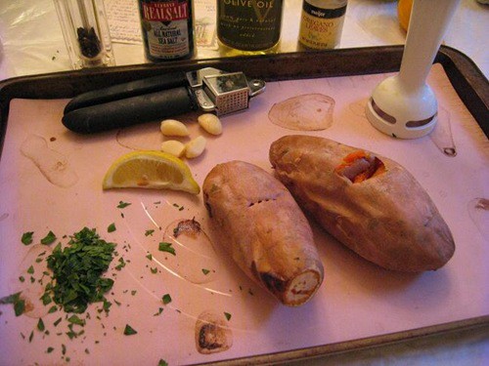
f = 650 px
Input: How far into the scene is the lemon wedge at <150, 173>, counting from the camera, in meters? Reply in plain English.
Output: The camera sees the lemon wedge at <150, 173> at a depth of 0.521m.
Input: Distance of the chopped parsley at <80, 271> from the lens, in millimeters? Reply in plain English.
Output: The chopped parsley at <80, 271> sits 461mm from the camera.
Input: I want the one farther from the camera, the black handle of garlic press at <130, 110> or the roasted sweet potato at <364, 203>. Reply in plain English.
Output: Measured from the camera, the farther of the black handle of garlic press at <130, 110> and the roasted sweet potato at <364, 203> is the black handle of garlic press.
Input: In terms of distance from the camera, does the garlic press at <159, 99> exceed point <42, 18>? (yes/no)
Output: No
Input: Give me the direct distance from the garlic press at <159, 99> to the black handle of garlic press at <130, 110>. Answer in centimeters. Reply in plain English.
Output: The garlic press at <159, 99> and the black handle of garlic press at <130, 110> are 2.8cm apart.
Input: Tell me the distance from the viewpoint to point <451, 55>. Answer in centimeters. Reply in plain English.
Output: The z-distance from the camera to point <451, 55> is 61.8cm.
